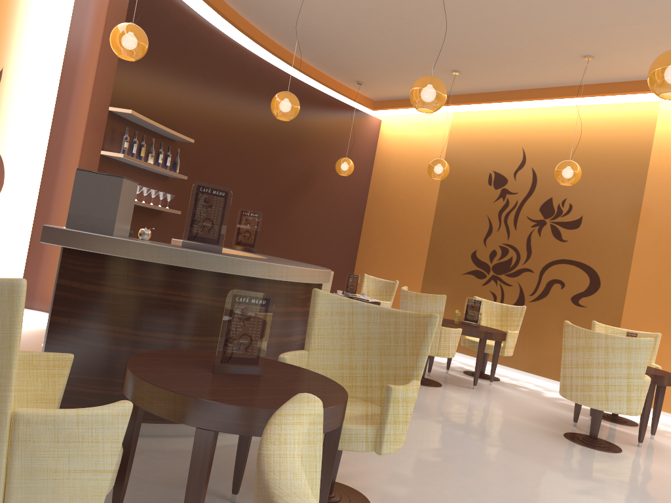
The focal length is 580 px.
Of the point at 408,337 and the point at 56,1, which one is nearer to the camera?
the point at 408,337

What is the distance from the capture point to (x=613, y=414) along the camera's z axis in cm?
637

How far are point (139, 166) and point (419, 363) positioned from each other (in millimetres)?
4559

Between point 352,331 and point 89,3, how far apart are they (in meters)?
5.50

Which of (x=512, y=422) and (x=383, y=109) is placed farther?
(x=383, y=109)

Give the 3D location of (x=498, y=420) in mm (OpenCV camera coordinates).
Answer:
(1494, 1548, 5332)

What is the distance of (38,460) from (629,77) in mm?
7562

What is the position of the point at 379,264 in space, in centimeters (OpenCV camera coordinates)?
(77, 22, 1015)

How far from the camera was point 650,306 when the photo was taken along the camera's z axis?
23.3ft

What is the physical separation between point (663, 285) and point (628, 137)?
1.96 m

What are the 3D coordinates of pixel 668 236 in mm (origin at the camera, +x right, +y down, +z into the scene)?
(4046, -179, 7070)

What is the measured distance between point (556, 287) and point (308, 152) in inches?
169

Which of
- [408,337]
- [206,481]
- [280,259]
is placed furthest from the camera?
[280,259]

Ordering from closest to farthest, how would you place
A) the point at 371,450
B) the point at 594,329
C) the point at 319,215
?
the point at 371,450
the point at 594,329
the point at 319,215

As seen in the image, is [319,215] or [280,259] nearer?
[280,259]

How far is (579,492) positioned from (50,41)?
618cm

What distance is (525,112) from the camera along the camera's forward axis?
28.2ft

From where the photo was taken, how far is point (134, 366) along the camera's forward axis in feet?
7.05

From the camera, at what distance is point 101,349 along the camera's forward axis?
3.20 m

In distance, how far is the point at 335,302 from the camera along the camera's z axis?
3263 mm

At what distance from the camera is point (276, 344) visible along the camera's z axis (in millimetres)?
3826

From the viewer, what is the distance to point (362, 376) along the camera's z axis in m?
3.22

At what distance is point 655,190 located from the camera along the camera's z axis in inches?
285
